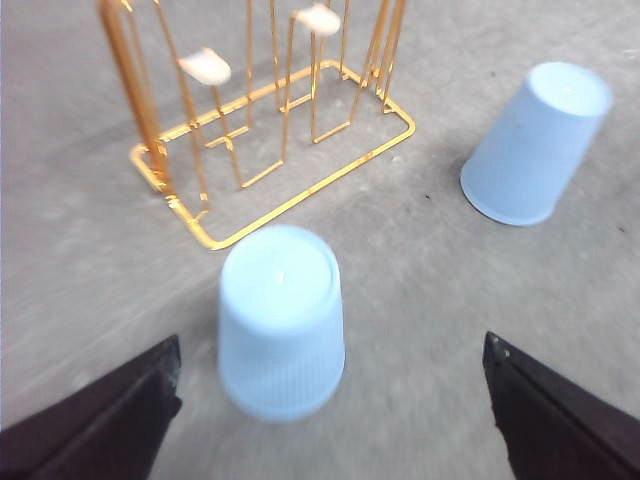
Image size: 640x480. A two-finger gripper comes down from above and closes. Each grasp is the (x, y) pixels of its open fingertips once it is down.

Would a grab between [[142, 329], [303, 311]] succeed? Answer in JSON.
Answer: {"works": false, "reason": "finger_hits_object"}

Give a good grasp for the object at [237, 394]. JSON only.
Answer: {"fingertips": [[200, 322], [356, 312]]}

